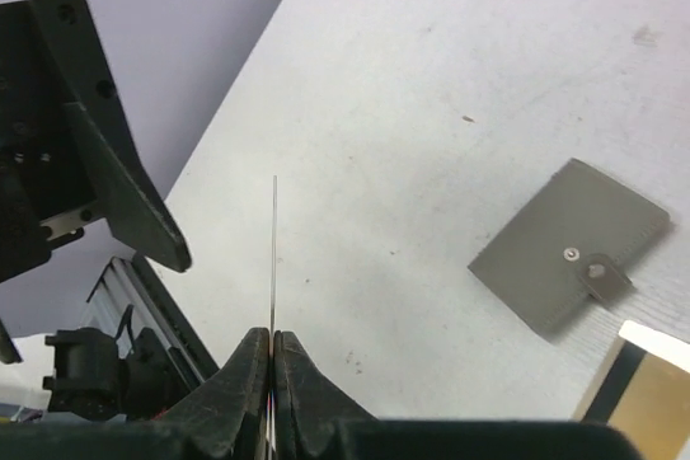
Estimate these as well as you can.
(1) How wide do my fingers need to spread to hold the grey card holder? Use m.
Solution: 0.103 metres
